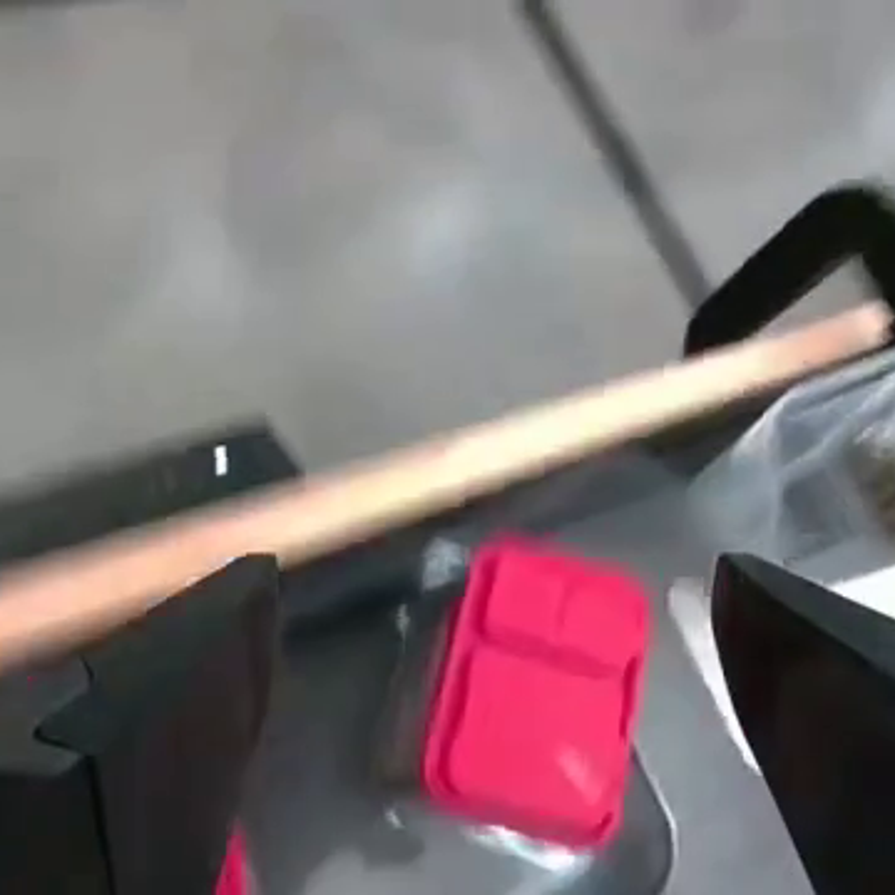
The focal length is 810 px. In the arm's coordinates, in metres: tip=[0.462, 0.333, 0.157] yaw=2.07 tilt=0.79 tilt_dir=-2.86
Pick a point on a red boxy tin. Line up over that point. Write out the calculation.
Red boxy tin: pixel (538, 662)
Where the gripper would land: (364, 714)
Gap right in the image ~ 0.031 m
Gap up in the image ~ 0.005 m
Image right, in the arm's axes = (cos(yaw), sin(yaw)) = (cos(2.07), sin(2.07)) = (-0.479, 0.878)
Image up, in the arm's axes = (-sin(yaw), cos(yaw)) = (-0.878, -0.479)
Move = gap right * image right + gap up * image up = 0.031 * (-0.479, 0.878) + 0.005 * (-0.878, -0.479) = (-0.019, 0.025) m
New position = tip + move = (0.462, 0.333) + (-0.019, 0.025) = (0.443, 0.358) m
Length of the move = sqrt((-0.019)**2 + 0.025**2) = 0.031 m
Already lined up (within 0.02 m)? 0.031 >= 0.02, so no
